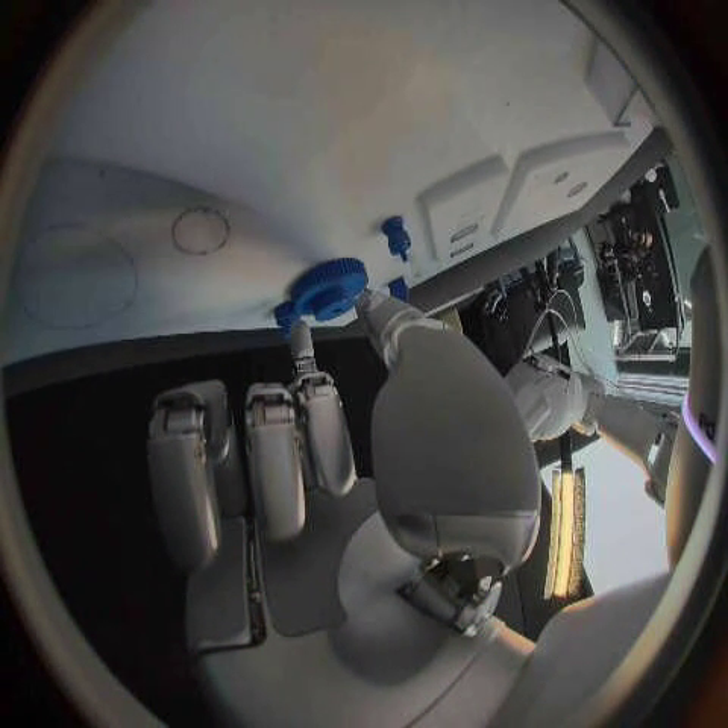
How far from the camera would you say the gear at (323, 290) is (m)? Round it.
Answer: 0.14 m.
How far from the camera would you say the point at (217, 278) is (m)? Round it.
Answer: 0.09 m.
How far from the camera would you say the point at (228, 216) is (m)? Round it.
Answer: 0.06 m.
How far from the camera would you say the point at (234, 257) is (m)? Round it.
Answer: 0.08 m.
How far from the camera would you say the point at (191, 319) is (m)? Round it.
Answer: 0.11 m.
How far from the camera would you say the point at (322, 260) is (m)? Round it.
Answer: 0.12 m.
